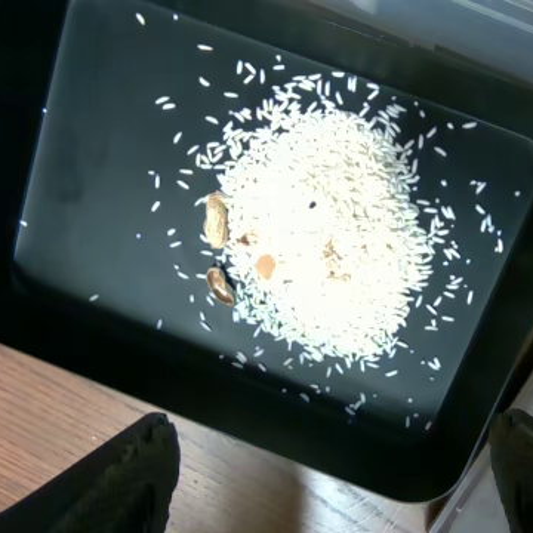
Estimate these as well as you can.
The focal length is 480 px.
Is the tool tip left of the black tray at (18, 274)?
No.
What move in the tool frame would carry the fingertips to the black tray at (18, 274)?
174 mm to the left, 49 mm down, 168 mm forward.
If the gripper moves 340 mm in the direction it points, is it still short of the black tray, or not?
No.
